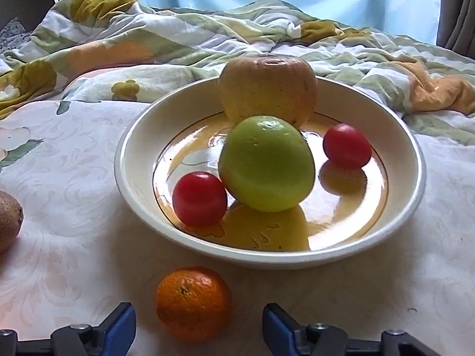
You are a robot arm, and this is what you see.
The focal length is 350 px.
Prompt: Could you tell me the width of the small mandarin in centimeters? Reply in plain English.
Response: About 3.4 cm.

Prompt: How far does the cream oval bowl at (411, 203) sit from the green apple at (267, 164) in centimeters? Reply in plain English.
Response: roughly 8.0 cm

Prompt: Between the yellowish apple at (269, 89) and the small mandarin, which is nearer the lens? Reply in plain English.
Response: The small mandarin is closer.

Prompt: I'd like the distance from the camera to the green apple at (267, 164). Give it in centimeters. Reply in plain English.
Response: Maybe 17.2 cm.

